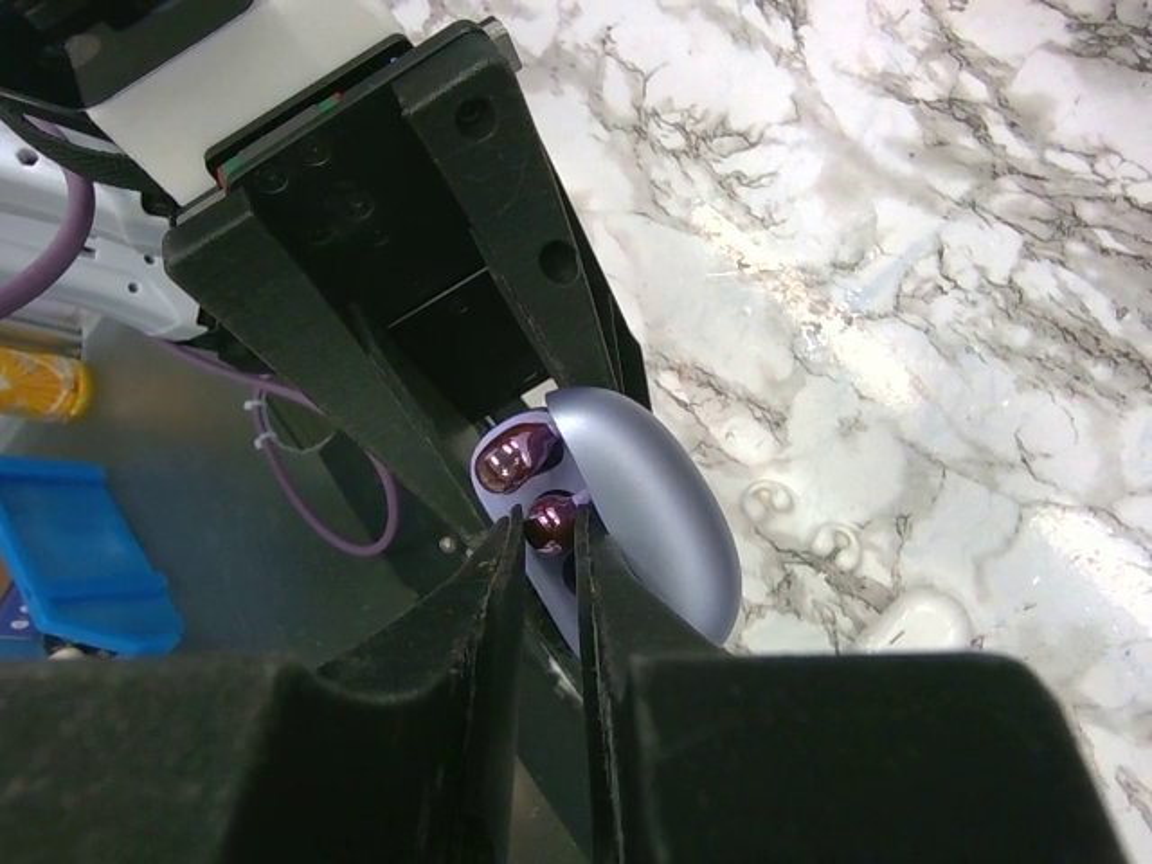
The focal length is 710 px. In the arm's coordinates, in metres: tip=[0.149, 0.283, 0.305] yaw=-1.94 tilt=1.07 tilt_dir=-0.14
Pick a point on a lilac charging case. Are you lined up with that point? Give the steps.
Lilac charging case: pixel (657, 508)
Going straight down, the gripper lands at: (551, 529)
Offset right in the image ≈ 0.027 m
Offset up in the image ≈ 0.003 m
Image right, in the arm's axes = (cos(yaw), sin(yaw)) = (cos(-1.94), sin(-1.94)) = (-0.361, -0.933)
Image up, in the arm's axes = (-sin(yaw), cos(yaw)) = (0.933, -0.361)
Move = offset right * image right + offset up * image up = 0.027 * (-0.361, -0.933) + 0.003 * (0.933, -0.361) = (-0.007, -0.026) m
Goal = tip + move = (0.149, 0.283) + (-0.007, -0.026) = (0.142, 0.257) m
Distance to move = sqrt((-0.007)^2 + (-0.026)^2) = 0.027 m
Lined up (within 0.02 m)? 0.027 >= 0.02, so no
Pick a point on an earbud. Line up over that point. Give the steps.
Earbud: pixel (530, 449)
Going straight down, the gripper lands at: (551, 529)
Offset right in the image ≈ -0.002 m
Offset up in the image ≈ 0.016 m
Image right, in the arm's axes = (cos(yaw), sin(yaw)) = (cos(-1.94), sin(-1.94)) = (-0.361, -0.933)
Image up, in the arm's axes = (-sin(yaw), cos(yaw)) = (0.933, -0.361)
Move = offset right * image right + offset up * image up = -0.002 * (-0.361, -0.933) + 0.016 * (0.933, -0.361) = (0.016, -0.004) m
Goal = tip + move = (0.149, 0.283) + (0.016, -0.004) = (0.165, 0.279) m
Distance to move = sqrt(0.016^2 + (-0.004)^2) = 0.016 m
Already lined up (within 0.02 m)? 0.016 < 0.02, so yes
